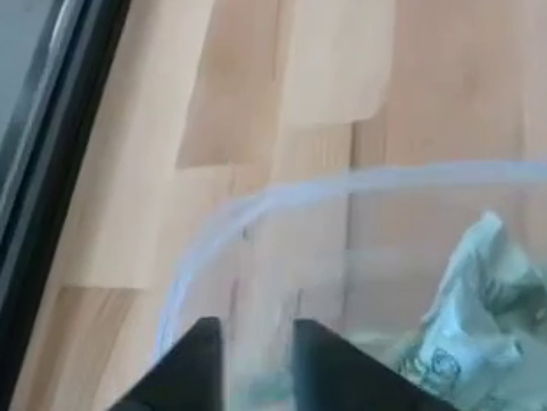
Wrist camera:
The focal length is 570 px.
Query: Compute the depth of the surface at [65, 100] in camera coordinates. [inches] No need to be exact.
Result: It's 10 in away.
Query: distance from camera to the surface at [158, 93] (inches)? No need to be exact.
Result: The depth is 10 in.
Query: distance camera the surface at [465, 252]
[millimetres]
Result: 154 mm or so.
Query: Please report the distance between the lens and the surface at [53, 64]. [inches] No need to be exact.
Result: Its depth is about 11 in.
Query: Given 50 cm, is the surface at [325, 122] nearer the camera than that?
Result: Yes.
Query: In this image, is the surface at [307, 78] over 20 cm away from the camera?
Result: Yes.
